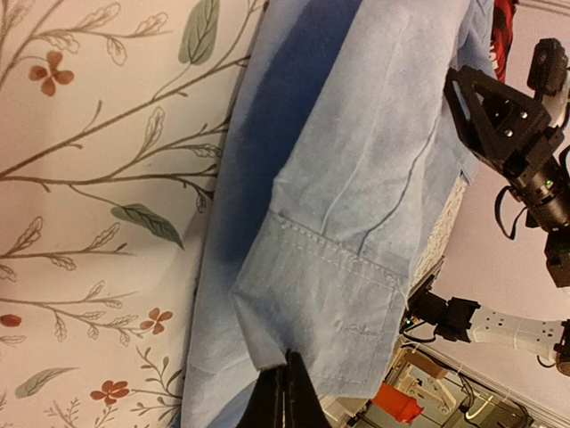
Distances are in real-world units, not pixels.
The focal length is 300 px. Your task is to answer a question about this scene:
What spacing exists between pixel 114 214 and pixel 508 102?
0.28 m

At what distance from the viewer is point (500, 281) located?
0.64 meters

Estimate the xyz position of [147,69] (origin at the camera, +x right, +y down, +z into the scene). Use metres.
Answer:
(-0.041, -0.043, 0.080)

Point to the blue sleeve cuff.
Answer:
(329, 295)

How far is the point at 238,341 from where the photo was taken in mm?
142

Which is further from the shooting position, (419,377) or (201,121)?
(419,377)

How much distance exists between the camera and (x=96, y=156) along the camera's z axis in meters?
0.08

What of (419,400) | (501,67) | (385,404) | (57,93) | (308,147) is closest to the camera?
(57,93)

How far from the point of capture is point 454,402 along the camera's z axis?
1080mm

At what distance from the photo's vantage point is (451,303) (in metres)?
0.55

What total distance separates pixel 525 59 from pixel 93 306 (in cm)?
88.8

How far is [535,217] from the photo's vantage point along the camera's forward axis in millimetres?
233

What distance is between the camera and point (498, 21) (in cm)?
29.7

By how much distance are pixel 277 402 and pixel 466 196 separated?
777 mm

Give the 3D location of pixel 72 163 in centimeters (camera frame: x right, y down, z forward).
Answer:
(-6.1, -1.4, 7.4)

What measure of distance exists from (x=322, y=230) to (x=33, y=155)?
0.357ft

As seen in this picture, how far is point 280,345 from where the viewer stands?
9.7 cm

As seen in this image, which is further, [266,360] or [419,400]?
[419,400]
